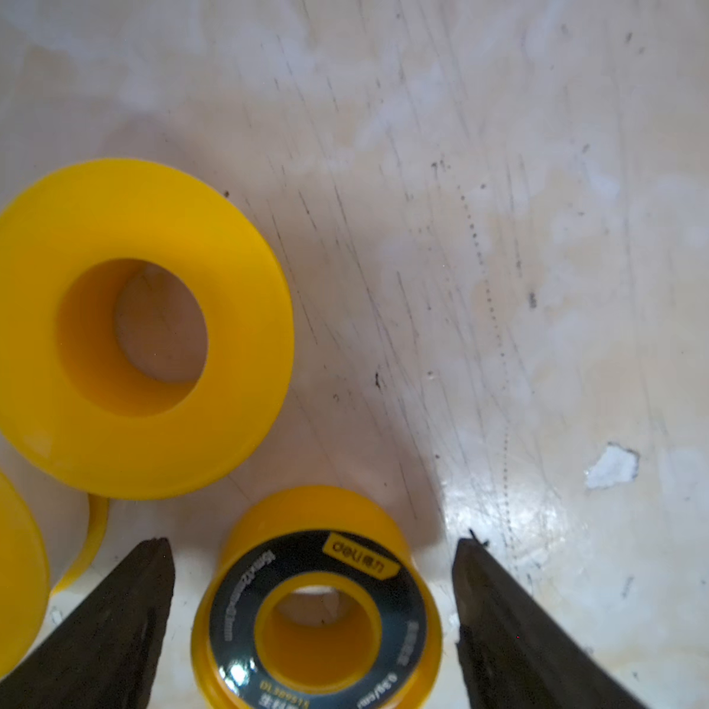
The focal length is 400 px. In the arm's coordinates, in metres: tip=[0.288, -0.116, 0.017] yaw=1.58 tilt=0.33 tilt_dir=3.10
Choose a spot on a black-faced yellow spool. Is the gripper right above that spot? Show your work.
Black-faced yellow spool: pixel (316, 537)
Where the gripper would land: (302, 566)
Error right in the picture ≈ 0.003 m
Error up in the picture ≈ 0.013 m
Picture right, in the arm's axes = (cos(yaw), sin(yaw)) = (cos(1.58), sin(1.58)) = (-0.009, 1.000)
Picture up, in the arm's axes = (-sin(yaw), cos(yaw)) = (-1.000, -0.009)
Move = error right * picture right + error up * picture up = 0.003 * (-0.009, 1.000) + 0.013 * (-1.000, -0.009) = (-0.013, 0.003) m
New position = tip + move = (0.288, -0.116) + (-0.013, 0.003) = (0.275, -0.113) m
Distance to move = sqrt((-0.013)^2 + 0.003^2) = 0.013 m
Lined up (within 0.02 m)? 0.013 < 0.02, so yes
